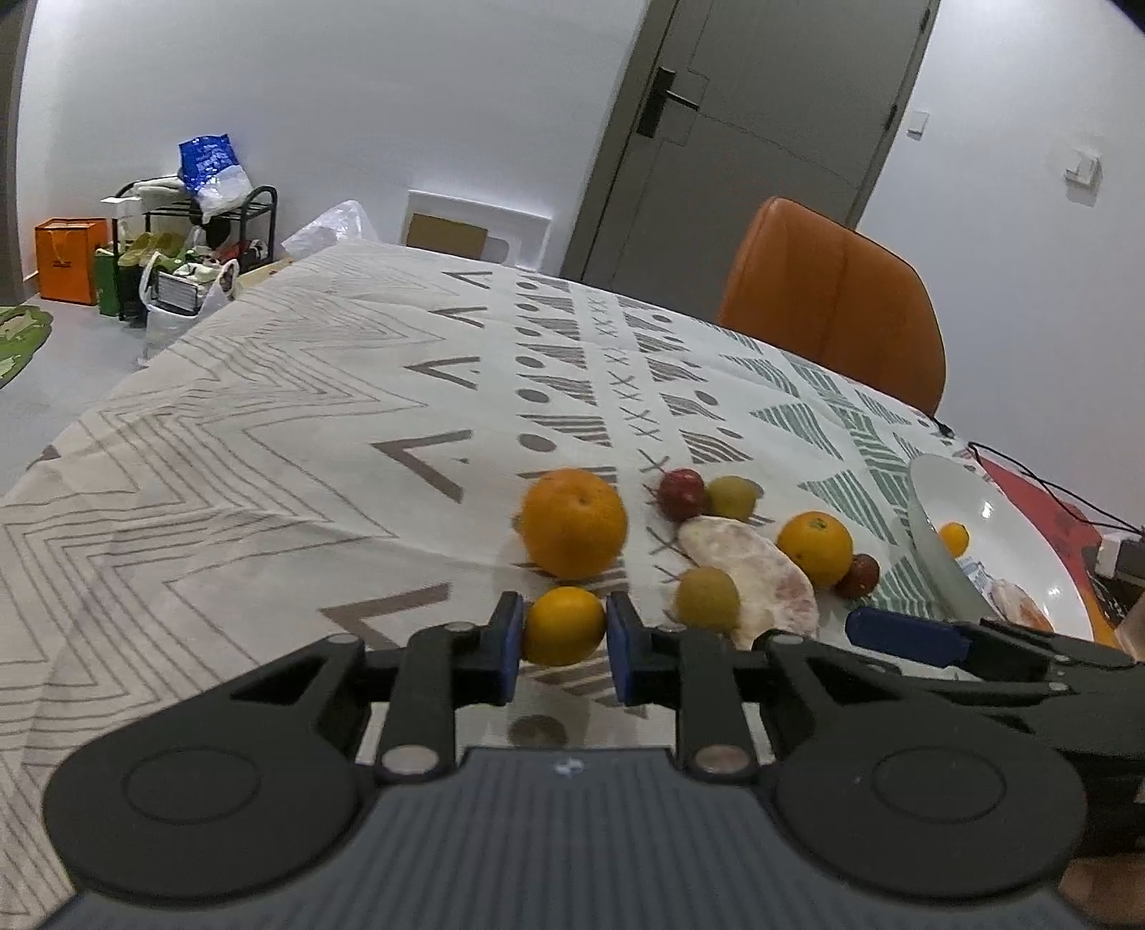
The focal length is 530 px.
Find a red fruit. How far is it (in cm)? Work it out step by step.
Location: (681, 495)
Edges: (673, 471), (689, 518)
Size in the image = √((689 - 673)² + (518 - 471)²) = 50 px
Actual size ≈ 2.3 cm
Distance from the camera = focal length × actual size / size in the image = 530 × 2.3 / 50 = 24.4 cm
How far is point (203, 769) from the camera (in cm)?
4.8
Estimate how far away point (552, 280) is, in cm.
47.4
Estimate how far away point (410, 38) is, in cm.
113.1
